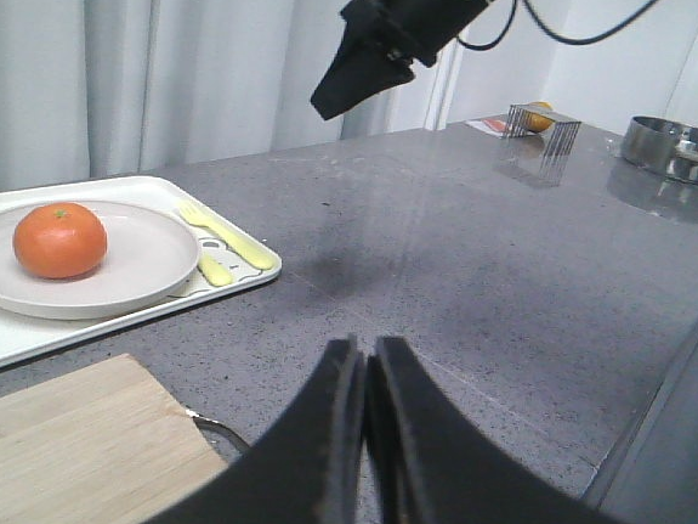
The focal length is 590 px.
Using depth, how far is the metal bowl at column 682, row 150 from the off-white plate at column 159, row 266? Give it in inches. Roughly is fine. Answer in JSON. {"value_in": 44}
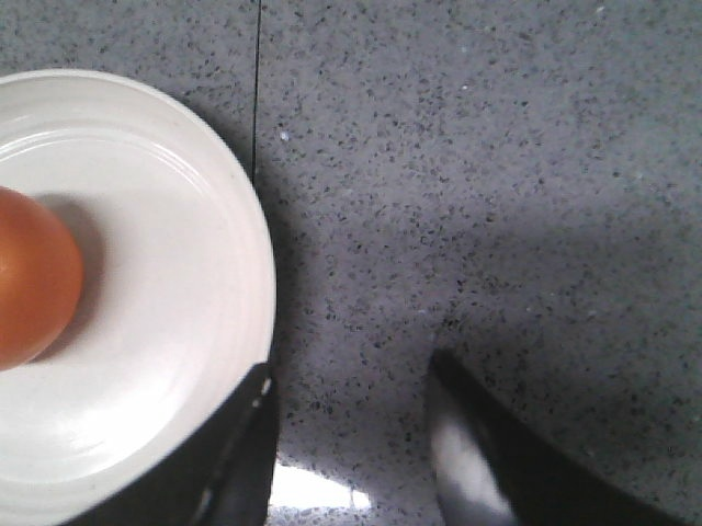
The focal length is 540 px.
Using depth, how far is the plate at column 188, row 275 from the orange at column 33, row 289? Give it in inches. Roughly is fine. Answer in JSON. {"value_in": 2}
